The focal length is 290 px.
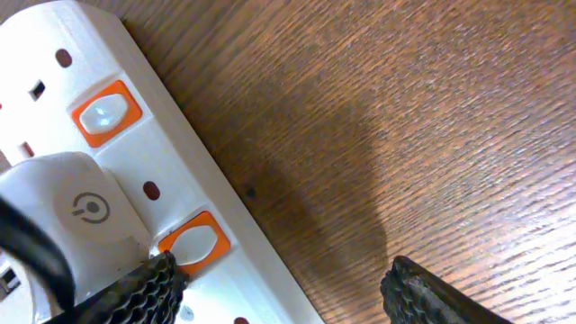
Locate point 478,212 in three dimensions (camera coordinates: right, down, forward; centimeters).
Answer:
(6.1, 1.6, 9.2)

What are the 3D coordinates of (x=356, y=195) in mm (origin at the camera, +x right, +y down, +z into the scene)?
(25, 12, 102)

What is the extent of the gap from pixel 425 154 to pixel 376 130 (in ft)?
0.056

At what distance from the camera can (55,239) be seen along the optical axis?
0.069 metres

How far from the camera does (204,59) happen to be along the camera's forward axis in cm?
11.1

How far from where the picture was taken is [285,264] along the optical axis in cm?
11.5

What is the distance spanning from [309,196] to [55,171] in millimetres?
76

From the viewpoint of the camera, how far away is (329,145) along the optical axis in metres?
0.103

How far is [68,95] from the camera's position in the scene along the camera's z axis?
0.100m

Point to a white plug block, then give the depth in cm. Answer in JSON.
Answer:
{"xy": [85, 211], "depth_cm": 7.5}

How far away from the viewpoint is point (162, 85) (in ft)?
0.369

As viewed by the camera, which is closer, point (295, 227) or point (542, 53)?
point (542, 53)

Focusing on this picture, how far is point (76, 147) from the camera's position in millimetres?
100

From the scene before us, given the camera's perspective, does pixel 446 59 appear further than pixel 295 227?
No

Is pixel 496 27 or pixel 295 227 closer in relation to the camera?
pixel 496 27

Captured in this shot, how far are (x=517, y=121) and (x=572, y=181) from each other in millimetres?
22

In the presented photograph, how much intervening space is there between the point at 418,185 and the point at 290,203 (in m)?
0.045

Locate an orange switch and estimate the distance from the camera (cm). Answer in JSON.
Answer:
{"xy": [193, 243], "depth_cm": 9.7}

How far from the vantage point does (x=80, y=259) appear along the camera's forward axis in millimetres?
70
